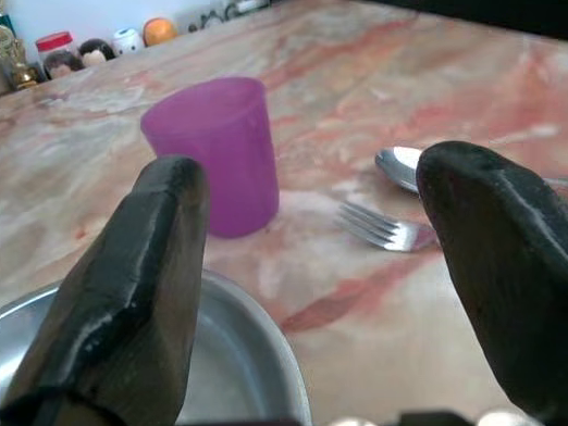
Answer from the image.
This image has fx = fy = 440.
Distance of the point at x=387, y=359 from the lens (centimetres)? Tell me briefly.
The camera sees the point at x=387, y=359 at a depth of 17.6 centimetres.

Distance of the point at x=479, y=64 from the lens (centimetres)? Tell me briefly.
The camera sees the point at x=479, y=64 at a depth of 38.6 centimetres.

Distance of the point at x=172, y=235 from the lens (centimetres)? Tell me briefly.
The camera sees the point at x=172, y=235 at a depth of 6.6 centimetres.

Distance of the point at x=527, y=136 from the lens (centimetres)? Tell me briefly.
The camera sees the point at x=527, y=136 at a depth of 27.9 centimetres.

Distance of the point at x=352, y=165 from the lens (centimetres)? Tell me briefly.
The camera sees the point at x=352, y=165 at a depth of 29.7 centimetres.

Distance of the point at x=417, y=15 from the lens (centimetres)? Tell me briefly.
The camera sees the point at x=417, y=15 at a depth of 55.9 centimetres.

